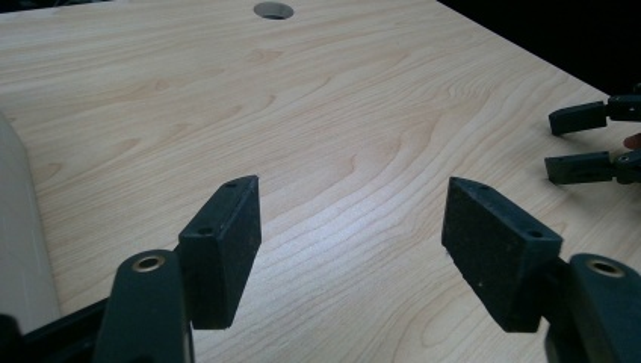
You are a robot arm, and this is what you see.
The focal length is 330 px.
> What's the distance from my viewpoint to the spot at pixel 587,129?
0.296 m
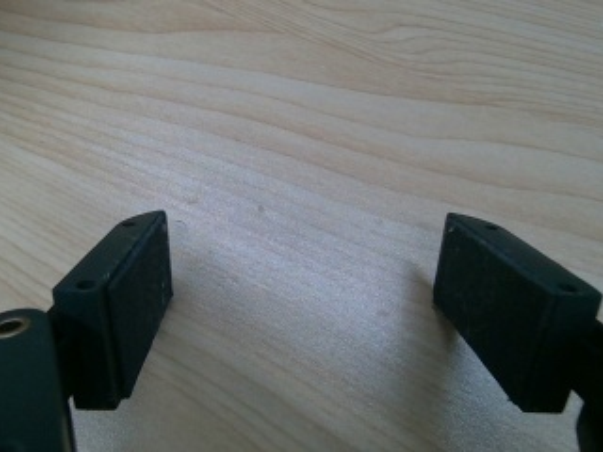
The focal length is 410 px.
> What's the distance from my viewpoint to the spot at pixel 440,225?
0.118 m
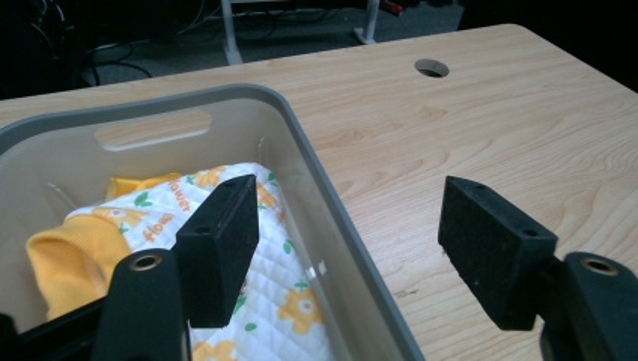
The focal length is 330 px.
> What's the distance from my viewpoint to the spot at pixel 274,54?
1.693 m
